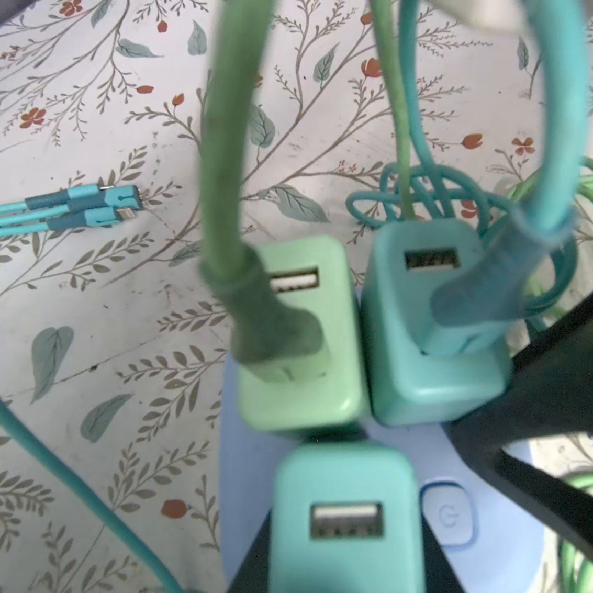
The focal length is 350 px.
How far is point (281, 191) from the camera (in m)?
0.18
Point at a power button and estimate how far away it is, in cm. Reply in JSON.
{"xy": [445, 498], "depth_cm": 10.6}
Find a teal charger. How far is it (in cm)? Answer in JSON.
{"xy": [347, 568], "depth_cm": 5.8}
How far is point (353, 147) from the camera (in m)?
0.19
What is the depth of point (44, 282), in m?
0.17
